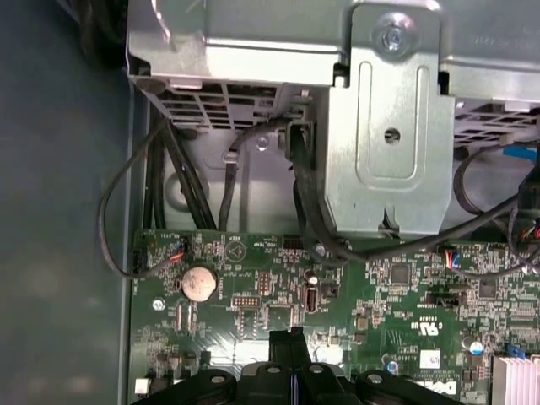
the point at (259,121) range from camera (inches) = 7.1
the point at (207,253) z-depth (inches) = 7.9
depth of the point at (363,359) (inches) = 8.1
